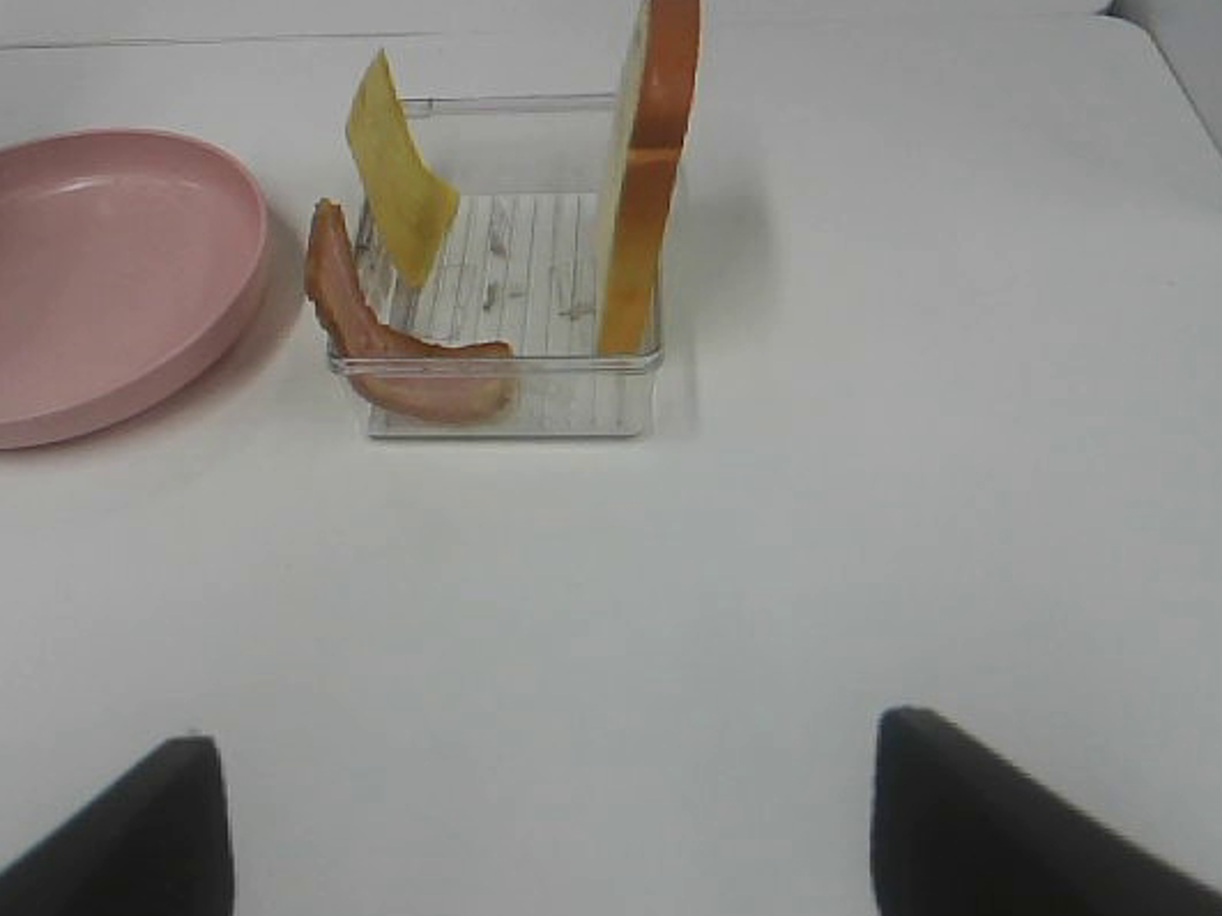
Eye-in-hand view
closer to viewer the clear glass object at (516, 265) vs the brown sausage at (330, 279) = the brown sausage
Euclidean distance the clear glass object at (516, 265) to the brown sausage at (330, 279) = 13 cm
